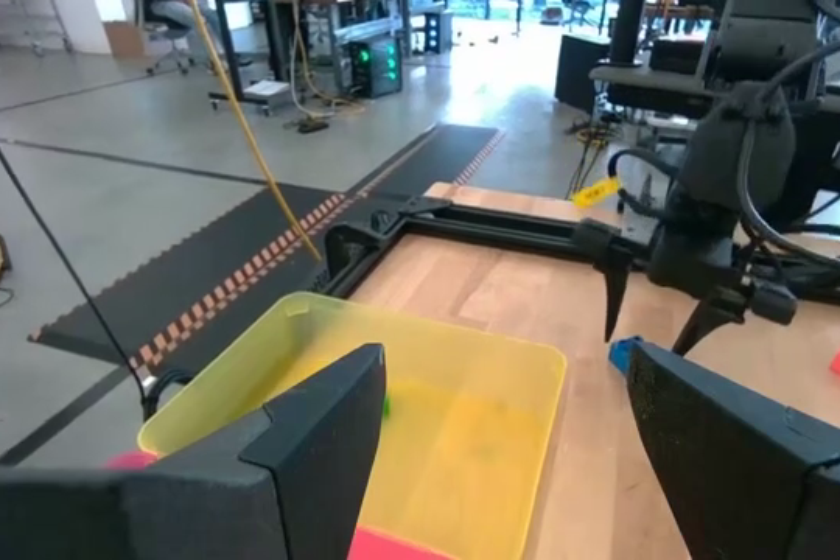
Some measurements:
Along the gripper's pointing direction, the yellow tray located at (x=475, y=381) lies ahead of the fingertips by 28cm.
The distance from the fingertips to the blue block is 39cm.
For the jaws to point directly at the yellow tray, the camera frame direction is down.
